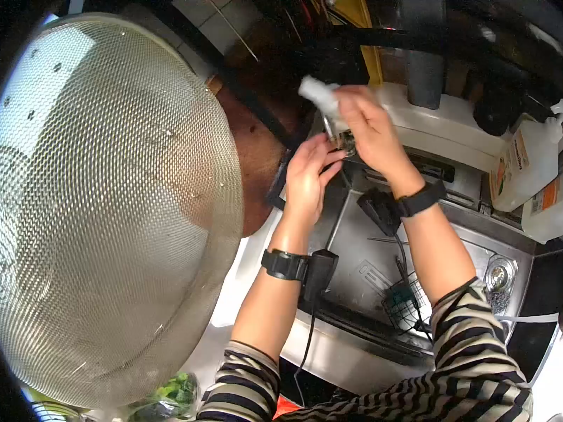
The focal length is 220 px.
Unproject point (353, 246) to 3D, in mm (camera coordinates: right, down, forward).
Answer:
(208, 103, 600)

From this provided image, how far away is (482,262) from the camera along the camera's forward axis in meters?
0.396

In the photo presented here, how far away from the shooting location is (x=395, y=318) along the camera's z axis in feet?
1.463

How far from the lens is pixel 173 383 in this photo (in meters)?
0.198

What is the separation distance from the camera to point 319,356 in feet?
1.216

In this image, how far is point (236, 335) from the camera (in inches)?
10.34

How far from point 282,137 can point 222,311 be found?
0.391m

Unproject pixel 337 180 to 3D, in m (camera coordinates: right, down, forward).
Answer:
(0.170, -0.093, 0.638)

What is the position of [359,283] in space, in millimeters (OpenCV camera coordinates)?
(215, 202, 547)

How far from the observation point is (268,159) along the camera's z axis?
0.366 m

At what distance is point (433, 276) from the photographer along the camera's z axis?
0.220 m

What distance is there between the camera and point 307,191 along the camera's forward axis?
273mm

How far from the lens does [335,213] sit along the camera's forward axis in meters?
0.628
